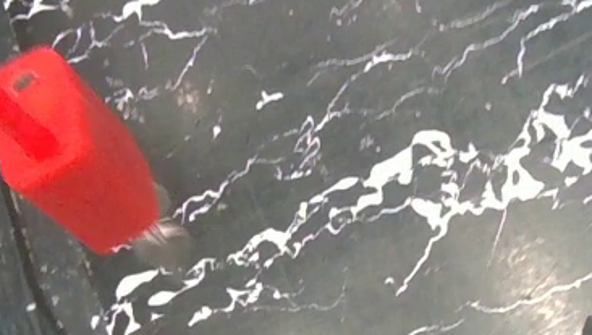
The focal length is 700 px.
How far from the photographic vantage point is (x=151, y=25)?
446 mm

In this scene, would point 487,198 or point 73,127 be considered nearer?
point 73,127

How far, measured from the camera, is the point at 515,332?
344 mm

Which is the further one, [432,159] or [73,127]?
[432,159]

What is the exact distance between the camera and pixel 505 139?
1.225 ft

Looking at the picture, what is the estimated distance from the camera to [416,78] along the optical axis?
39.6 cm

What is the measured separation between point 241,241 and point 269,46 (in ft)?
0.380

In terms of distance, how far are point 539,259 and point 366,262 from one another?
0.301ft

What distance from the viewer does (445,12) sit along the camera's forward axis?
0.402 metres

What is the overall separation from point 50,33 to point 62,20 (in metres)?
0.010

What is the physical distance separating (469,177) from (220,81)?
0.155 m

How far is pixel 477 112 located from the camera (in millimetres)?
381

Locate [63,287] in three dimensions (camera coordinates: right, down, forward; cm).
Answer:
(-13.1, 7.0, 41.7)

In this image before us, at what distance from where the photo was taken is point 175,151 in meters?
0.419

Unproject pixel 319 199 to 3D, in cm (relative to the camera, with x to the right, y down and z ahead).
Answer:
(1.4, 1.8, 39.0)

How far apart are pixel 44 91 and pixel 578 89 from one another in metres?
0.300

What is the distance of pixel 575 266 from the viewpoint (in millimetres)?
346

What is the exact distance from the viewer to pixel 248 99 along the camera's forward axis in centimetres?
41.7

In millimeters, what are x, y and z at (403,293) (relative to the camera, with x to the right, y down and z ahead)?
(58, 67, 364)

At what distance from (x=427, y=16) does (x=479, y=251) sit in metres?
0.139
